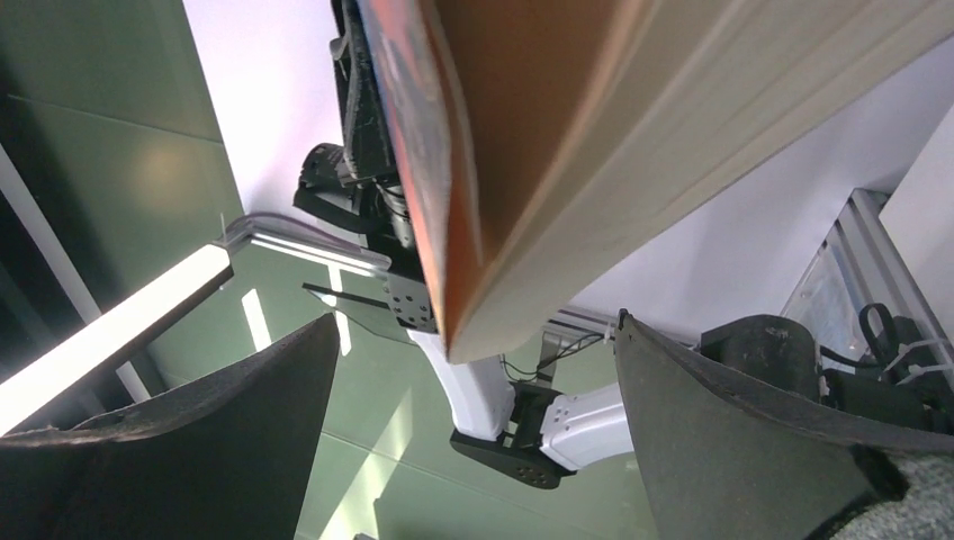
Check: the book at (608, 106) lies to the left of the end effector?
A: Yes B: No
-> B: No
If I'm looking through this camera, how far away is the book at (608, 106)?
A: 70 millimeters B: 102 millimeters
-> A: 70 millimeters
